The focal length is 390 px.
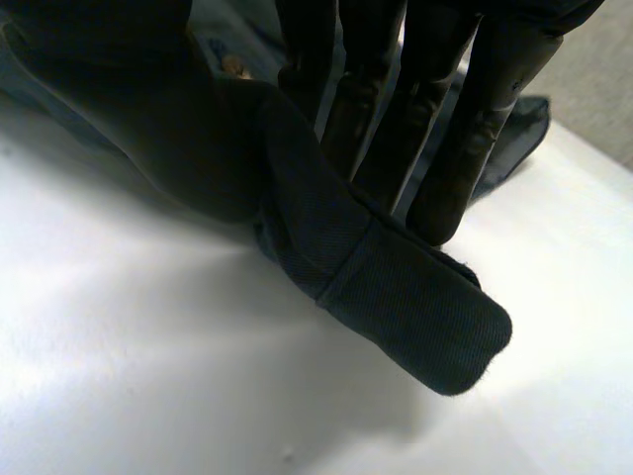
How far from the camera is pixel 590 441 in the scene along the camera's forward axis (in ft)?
0.461

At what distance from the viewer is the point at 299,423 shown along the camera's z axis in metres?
0.109

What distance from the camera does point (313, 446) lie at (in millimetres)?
106

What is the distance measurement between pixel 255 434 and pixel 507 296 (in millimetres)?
145

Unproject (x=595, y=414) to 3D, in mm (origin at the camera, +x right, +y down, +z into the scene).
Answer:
(111, 71, 152)

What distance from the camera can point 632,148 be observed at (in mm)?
533

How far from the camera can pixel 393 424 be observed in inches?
4.63

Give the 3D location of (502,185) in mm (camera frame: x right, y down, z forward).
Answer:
(147, -38, 301)

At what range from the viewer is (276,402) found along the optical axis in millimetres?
111

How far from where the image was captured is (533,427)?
0.136m

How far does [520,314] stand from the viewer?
18.5cm

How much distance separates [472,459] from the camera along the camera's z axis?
0.390ft

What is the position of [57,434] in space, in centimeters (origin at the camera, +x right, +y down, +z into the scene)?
(-6.0, 4.7, 9.0)
